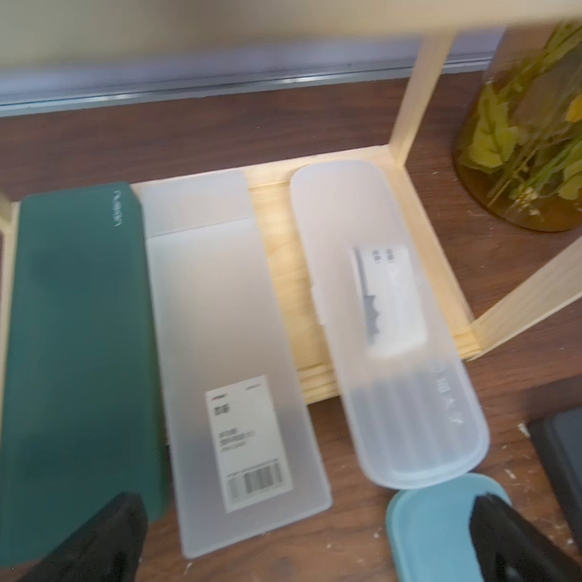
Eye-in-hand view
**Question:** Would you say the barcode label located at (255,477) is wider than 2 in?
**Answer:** no

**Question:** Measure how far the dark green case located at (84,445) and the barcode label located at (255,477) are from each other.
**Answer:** I'd say 3.4 in.

